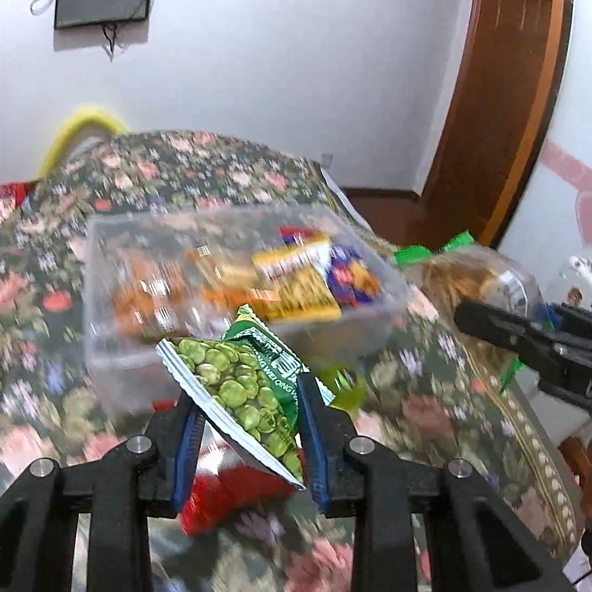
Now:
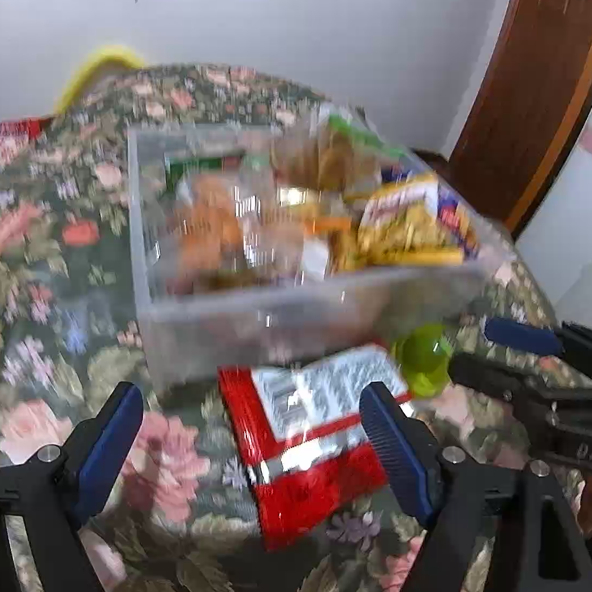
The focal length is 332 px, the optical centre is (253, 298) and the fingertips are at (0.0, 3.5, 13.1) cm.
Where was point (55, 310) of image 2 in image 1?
[39, 360]
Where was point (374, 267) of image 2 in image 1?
[268, 321]
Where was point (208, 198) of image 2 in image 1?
[134, 280]
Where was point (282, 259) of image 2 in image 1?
[196, 318]
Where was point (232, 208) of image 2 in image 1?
[148, 288]
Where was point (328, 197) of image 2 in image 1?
[238, 264]
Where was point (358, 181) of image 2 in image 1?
[265, 248]
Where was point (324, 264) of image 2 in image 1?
[226, 322]
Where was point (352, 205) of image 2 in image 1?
[257, 269]
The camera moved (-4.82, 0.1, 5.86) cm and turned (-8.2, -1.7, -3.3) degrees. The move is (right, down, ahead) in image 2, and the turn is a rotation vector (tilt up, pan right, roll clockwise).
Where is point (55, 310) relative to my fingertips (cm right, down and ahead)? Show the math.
In image 1: (39, 360)
Lens distortion: too large to triangulate
Estimated depth ≈ 18.0 cm
Right of the camera ≈ -12.3 cm
Down from the camera ≈ 0.8 cm
Offset = (right, down, depth) - fingertips = (-12.3, 0.8, 18.0) - (0.0, 3.5, 13.1) = (-12.3, -2.7, 4.9) cm
If I closed now, would that point be between the fingertips? no
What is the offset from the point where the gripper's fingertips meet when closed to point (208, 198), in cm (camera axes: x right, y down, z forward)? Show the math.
In image 1: (134, 280)
Lens distortion: too large to triangulate
Estimated depth ≈ 14.1 cm
Right of the camera ≈ -2.0 cm
Down from the camera ≈ -4.4 cm
Offset = (right, down, depth) - fingertips = (-2.0, -4.4, 14.1) - (0.0, 3.5, 13.1) = (-2.0, -7.9, 1.0) cm
If I closed now, would that point be between the fingertips? no
